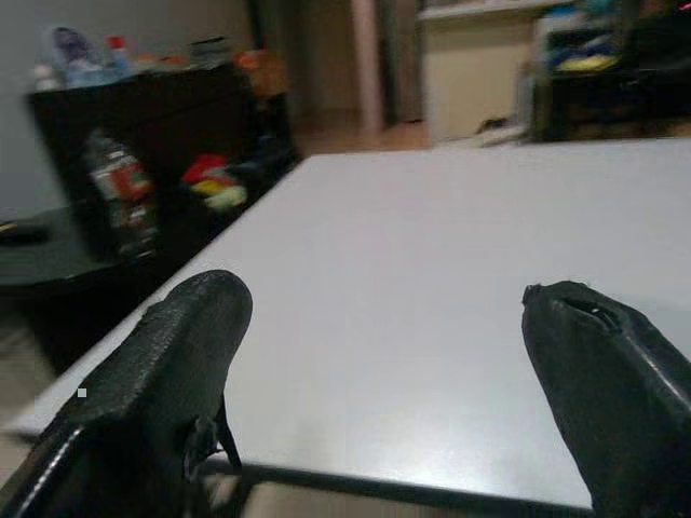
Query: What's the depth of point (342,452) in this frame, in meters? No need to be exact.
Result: approximately 0.24m
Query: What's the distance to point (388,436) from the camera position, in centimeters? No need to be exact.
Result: approximately 25cm
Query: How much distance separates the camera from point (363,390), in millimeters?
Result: approximately 282mm
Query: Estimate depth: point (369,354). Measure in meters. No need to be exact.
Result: approximately 0.31m
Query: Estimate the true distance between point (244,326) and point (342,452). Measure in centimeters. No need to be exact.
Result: approximately 17cm
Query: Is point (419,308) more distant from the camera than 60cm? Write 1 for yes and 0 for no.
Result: 0
